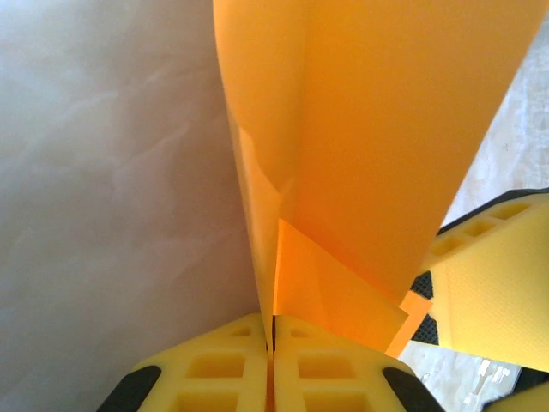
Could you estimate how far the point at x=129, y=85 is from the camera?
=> Estimated at 6.9 cm.
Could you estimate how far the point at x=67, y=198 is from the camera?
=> Estimated at 6.4 cm.
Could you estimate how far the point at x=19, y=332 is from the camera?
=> Estimated at 6.2 cm.
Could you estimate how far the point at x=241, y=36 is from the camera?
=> Estimated at 7.9 cm.
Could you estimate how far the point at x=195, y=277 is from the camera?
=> Estimated at 8.3 cm.
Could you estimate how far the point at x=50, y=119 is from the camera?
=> Estimated at 6.1 cm.
